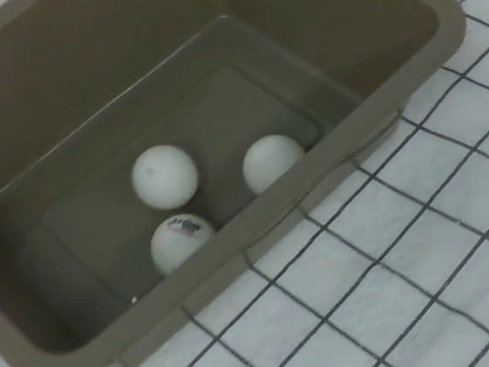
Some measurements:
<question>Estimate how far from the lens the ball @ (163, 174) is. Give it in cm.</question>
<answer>46.8 centimeters</answer>
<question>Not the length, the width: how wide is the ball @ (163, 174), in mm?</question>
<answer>41 millimeters</answer>
